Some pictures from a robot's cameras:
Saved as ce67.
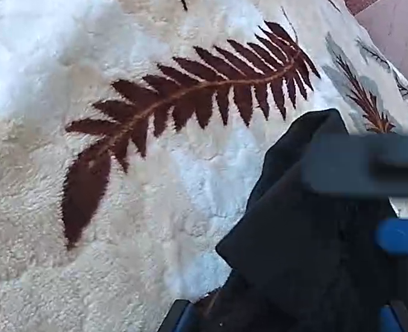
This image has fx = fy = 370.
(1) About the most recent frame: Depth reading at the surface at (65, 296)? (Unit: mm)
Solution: 92
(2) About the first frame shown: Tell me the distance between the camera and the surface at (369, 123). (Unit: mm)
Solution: 320
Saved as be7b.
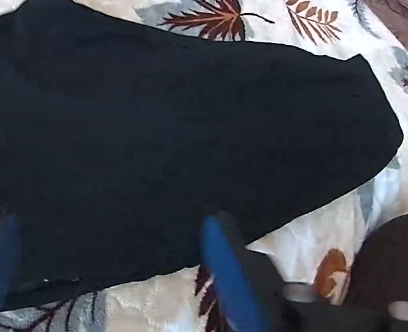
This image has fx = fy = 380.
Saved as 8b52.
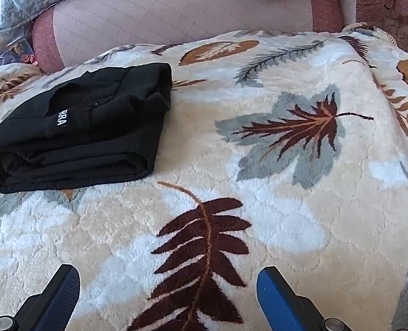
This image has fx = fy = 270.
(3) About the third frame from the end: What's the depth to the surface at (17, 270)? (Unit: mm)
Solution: 86
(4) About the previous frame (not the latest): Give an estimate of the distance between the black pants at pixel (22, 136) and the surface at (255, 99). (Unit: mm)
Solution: 181
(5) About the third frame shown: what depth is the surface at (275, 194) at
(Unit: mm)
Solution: 179
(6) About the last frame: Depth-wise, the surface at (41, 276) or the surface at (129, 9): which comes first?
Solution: surface at (41, 276)
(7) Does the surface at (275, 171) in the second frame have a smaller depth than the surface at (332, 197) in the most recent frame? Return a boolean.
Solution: False
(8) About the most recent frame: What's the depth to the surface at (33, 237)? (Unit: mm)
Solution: 166
